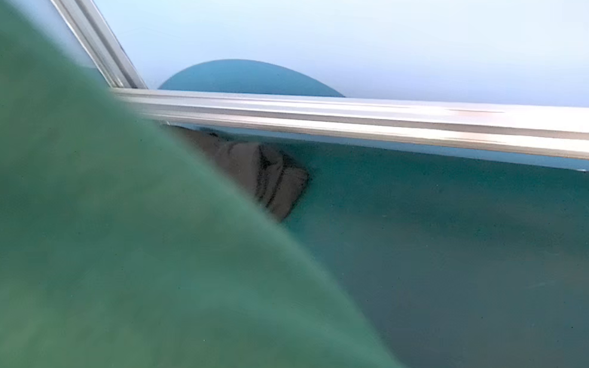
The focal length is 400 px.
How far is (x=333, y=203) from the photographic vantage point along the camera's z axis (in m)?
0.475

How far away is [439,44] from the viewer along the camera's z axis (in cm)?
37.9

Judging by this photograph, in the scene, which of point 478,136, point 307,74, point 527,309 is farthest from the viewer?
point 307,74

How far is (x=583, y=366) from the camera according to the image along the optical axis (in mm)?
272

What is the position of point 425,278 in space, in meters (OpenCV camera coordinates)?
(0.126, 0.084, 0.368)

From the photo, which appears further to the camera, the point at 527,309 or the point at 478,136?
the point at 478,136

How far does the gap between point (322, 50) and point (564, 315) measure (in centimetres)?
33.8

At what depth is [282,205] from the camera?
0.470 meters

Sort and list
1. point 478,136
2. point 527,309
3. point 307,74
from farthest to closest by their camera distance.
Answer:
1. point 307,74
2. point 478,136
3. point 527,309

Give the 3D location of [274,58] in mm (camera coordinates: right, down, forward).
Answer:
(-21, -139, 496)

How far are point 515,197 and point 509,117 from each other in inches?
3.30

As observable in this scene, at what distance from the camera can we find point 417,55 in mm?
397

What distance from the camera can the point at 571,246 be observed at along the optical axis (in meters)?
0.339

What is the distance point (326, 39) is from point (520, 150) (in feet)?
0.736

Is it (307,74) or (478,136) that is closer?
(478,136)

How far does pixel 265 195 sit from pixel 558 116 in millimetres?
304

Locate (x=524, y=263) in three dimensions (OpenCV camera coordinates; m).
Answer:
(0.210, 0.068, 0.342)

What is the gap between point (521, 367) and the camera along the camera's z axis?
0.940ft

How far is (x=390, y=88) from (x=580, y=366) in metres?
0.300

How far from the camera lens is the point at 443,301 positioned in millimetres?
345

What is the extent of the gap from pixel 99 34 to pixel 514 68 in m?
0.540

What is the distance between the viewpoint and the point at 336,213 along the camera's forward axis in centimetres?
46.1
